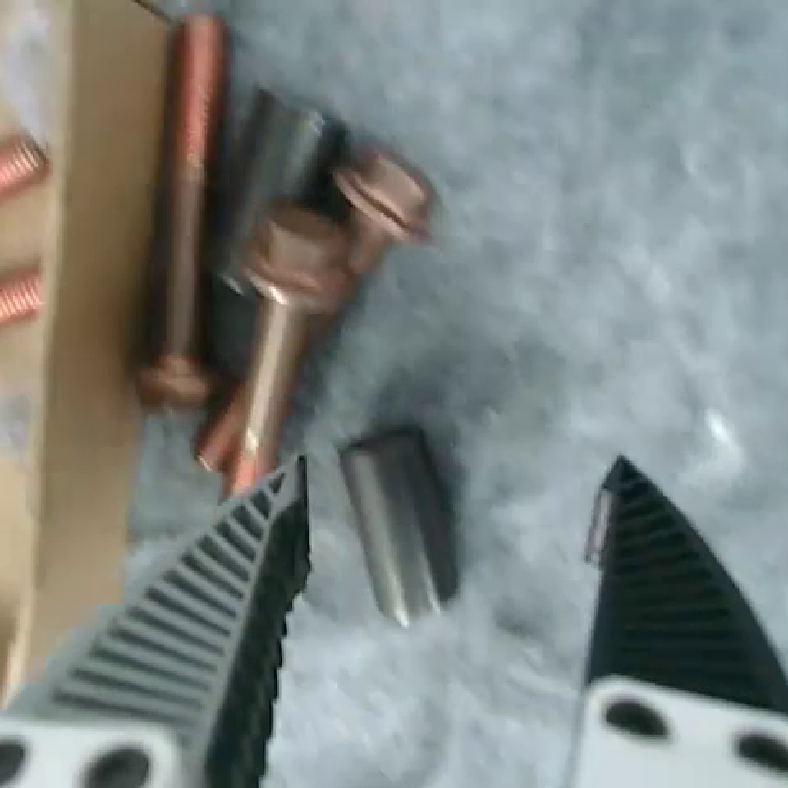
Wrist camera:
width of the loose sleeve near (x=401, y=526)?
roughly 20 millimeters
